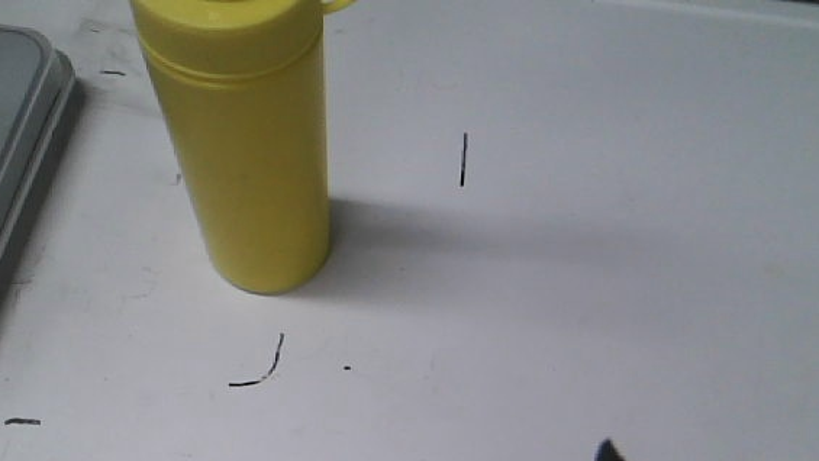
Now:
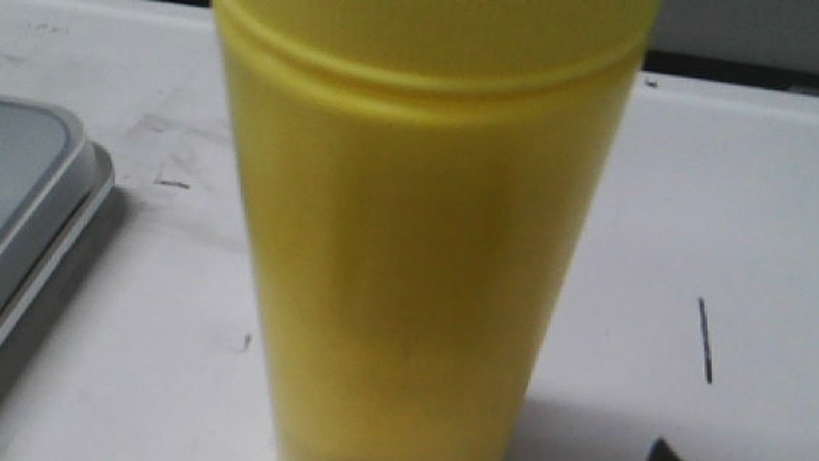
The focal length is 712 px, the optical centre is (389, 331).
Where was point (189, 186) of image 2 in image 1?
[124, 73]
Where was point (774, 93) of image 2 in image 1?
out of view
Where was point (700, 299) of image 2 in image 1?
[465, 133]
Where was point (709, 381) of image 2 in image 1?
[461, 185]
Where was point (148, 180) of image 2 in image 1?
[95, 71]
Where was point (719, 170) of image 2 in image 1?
[491, 36]
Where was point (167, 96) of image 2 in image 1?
[96, 0]
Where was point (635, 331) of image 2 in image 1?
[419, 156]
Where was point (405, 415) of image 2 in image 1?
[255, 208]
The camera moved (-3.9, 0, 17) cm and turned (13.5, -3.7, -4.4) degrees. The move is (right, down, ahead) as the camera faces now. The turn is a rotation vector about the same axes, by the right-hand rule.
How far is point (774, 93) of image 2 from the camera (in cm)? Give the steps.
Match in image 1: out of view, so can't triangulate
Depth by eye ≈ 35.2 cm
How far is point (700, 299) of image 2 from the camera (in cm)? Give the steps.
Match in image 1: (465, 133)
Lens distortion: small
Corrected for the turn = (465, 133) rotated by (-13.5, 3.7, 4.4) degrees = (517, 312)
Disparity in x = 517 - 700 = -183 px
Pixels from centre = 517 - 389 = 128 px
Depth = (focal length * move right - pixels from centre * move ahead) / disparity = (712 * (-3.9) - 128 * 17) / (-183) = (-2776.8 - 2176) / (-183) = -4952.8 / (-183) = 27.1 cm
